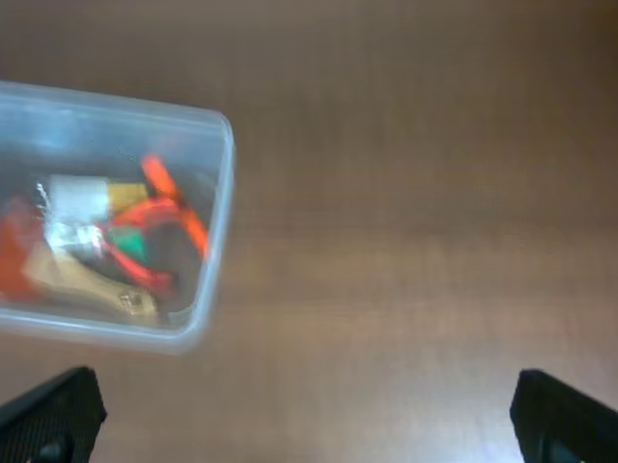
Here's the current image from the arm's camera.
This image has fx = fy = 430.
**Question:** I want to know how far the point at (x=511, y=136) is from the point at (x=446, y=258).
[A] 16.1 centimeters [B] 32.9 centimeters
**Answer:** [A] 16.1 centimeters

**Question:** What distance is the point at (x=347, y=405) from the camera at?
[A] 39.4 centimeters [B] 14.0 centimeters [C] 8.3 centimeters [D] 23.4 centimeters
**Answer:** [A] 39.4 centimeters

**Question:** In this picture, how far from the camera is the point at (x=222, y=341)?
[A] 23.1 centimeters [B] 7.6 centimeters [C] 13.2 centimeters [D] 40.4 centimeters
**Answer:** [D] 40.4 centimeters

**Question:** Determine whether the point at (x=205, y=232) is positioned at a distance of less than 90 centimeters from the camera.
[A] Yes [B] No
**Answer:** [A] Yes

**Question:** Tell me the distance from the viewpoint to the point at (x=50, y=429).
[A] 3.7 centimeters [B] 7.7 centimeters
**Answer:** [B] 7.7 centimeters

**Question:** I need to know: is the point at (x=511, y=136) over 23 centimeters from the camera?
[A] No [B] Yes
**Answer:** [B] Yes

